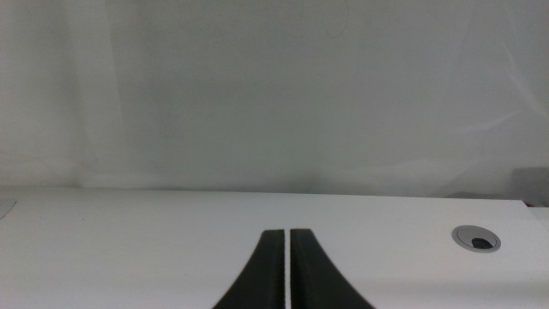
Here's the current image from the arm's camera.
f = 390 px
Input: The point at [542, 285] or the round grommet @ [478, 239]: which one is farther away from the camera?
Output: round grommet @ [478, 239]
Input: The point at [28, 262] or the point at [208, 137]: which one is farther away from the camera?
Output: point at [208, 137]
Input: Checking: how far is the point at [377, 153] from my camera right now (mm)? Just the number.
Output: 602
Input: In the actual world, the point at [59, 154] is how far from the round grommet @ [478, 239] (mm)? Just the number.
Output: 617
